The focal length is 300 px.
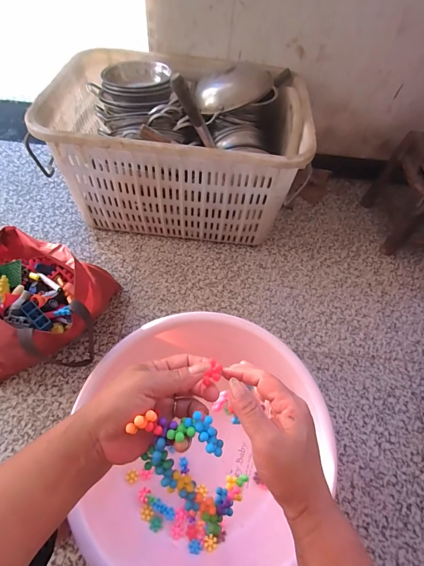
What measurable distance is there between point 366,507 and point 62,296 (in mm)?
802

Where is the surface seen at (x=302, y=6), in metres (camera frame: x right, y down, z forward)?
(0.259, -0.791, 0.873)

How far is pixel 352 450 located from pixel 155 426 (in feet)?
2.15

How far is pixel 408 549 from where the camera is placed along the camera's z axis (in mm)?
625

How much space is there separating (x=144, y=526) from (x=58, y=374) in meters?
0.39

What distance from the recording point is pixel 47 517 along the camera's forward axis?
23.3 centimetres

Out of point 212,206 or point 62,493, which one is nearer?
point 62,493

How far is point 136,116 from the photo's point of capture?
83.5cm

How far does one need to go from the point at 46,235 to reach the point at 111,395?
3.025 ft

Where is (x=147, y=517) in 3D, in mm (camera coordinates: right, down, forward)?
(-129, 472, 614)

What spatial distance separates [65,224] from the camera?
1.04m

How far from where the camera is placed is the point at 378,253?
3.520 ft

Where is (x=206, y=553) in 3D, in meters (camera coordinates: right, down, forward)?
(-0.011, 0.520, 0.585)

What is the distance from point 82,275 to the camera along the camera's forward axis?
24.73 inches

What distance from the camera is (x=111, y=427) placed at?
0.814 ft

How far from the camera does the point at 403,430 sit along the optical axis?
752 mm

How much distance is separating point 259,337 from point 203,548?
42.2 centimetres

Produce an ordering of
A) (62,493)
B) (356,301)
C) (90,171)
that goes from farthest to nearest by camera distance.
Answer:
(356,301), (90,171), (62,493)

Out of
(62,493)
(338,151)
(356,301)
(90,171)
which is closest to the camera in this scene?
(62,493)

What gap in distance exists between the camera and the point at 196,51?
0.99 meters

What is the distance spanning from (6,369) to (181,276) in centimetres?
50.0

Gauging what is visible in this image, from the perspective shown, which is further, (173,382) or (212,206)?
(212,206)

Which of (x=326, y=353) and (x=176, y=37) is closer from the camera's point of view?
(x=326, y=353)
